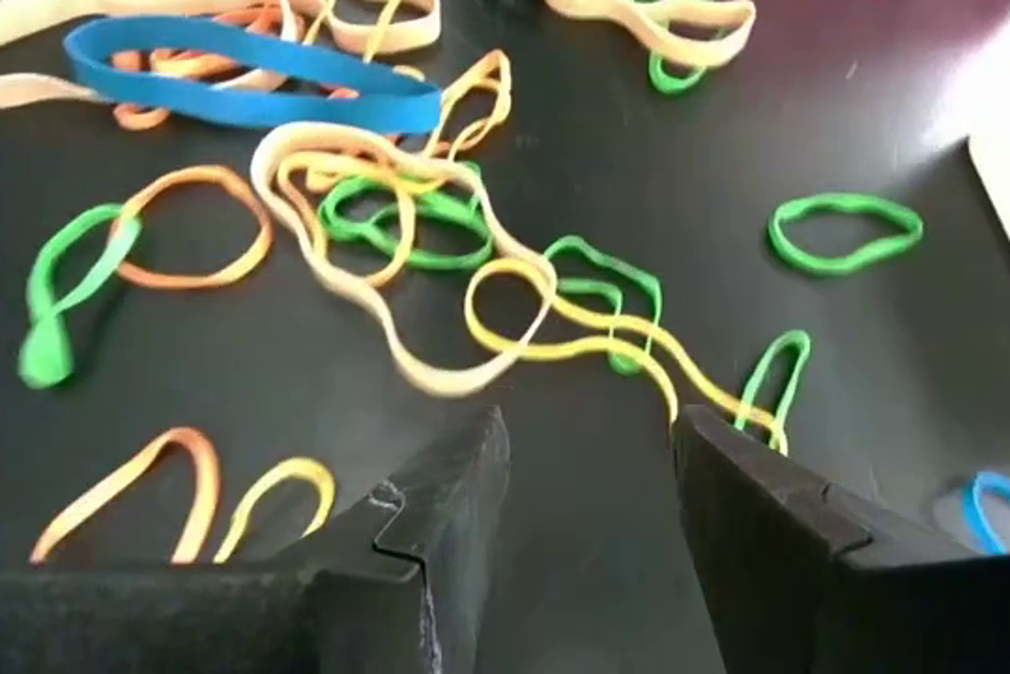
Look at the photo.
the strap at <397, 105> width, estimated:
4.0 cm
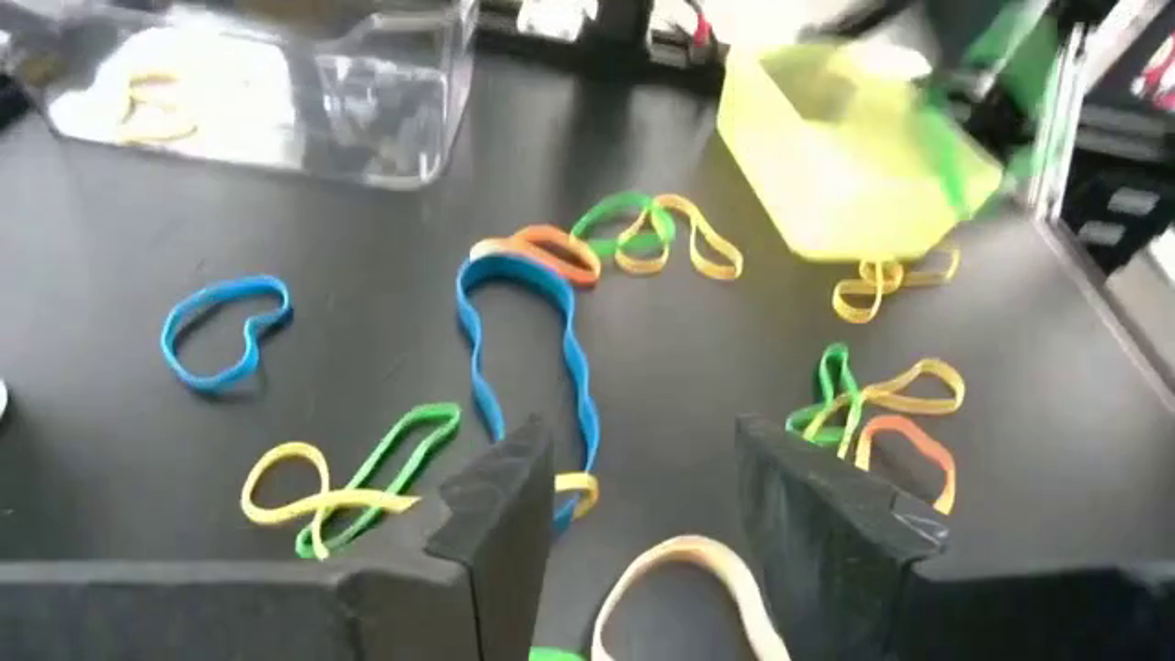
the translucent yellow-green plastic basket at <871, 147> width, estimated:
19.6 cm
